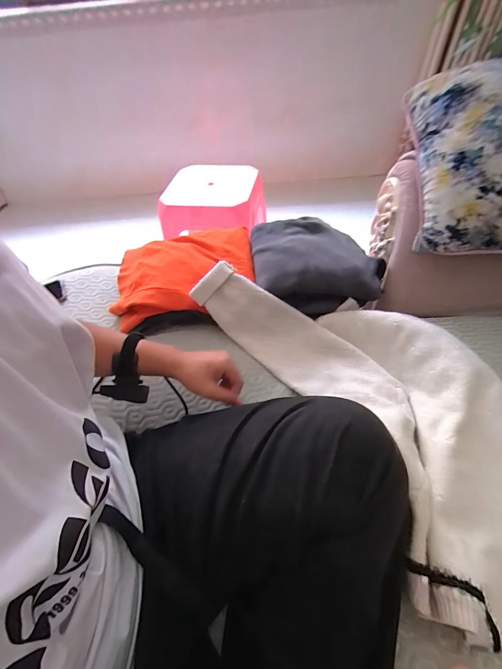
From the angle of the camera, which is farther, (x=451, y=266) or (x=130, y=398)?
(x=451, y=266)

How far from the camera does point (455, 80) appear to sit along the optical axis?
572 mm

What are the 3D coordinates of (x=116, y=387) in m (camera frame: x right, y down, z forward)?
(-0.214, 0.083, 0.475)

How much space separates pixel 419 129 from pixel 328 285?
1.251 ft

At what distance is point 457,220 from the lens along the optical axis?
509mm

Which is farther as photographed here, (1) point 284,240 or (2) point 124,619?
(1) point 284,240

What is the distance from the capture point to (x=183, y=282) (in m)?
0.61

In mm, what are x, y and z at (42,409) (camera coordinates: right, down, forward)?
(-154, 55, 221)

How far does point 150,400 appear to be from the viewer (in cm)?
58.1

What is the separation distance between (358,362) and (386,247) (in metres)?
0.33

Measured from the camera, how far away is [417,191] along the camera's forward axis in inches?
23.19

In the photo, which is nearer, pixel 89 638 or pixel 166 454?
pixel 89 638

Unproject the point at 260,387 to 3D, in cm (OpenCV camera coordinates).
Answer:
(1.7, 10.1, 56.5)

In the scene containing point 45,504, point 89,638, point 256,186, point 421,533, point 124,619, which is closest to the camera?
point 45,504

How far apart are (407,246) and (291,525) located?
578 millimetres

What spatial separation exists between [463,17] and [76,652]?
82.21 inches

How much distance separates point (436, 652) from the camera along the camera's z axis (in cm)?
34.5

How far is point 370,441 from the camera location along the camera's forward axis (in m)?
0.32

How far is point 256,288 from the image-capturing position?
58.1 cm

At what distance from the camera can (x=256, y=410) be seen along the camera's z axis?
39.7cm

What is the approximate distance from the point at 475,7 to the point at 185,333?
1.72 metres

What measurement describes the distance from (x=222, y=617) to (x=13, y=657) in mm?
312

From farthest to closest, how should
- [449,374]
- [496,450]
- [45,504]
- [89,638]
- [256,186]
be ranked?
1. [256,186]
2. [449,374]
3. [496,450]
4. [89,638]
5. [45,504]
